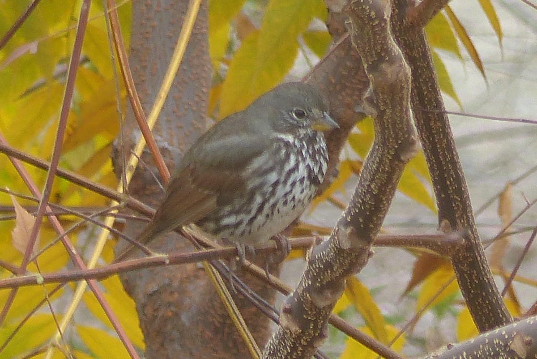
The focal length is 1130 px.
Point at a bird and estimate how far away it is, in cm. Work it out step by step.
Pixel: (249, 171)
Edges: (116, 259), (327, 108)
Size in the image = sqrt((327 - 116)^2 + (259 - 108)^2) = 259 px
Real size: about 15.9 cm
Depth = focal length * real size / size in the image = 1130 * 15.9 / 259 = 69.4 cm
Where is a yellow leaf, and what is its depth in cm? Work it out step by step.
Pixel: (253, 74)
Edges: (219, 108), (295, 41)
Size in the image = sqrt((295 - 219)^2 + (108 - 41)^2) = 101 px
Real size: about 5.4 cm
Depth = focal length * real size / size in the image = 1130 * 5.4 / 101 = 60.4 cm
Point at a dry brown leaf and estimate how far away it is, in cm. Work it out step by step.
Pixel: (505, 222)
Edges: (496, 267), (508, 182)
Size in the image = sqrt((508 - 496)^2 + (267 - 182)^2) = 86 px
Real size: about 4.7 cm
Depth = focal length * real size / size in the image = 1130 * 4.7 / 86 = 61.8 cm
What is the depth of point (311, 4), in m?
0.57
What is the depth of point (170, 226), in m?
0.64
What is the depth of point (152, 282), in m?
0.65
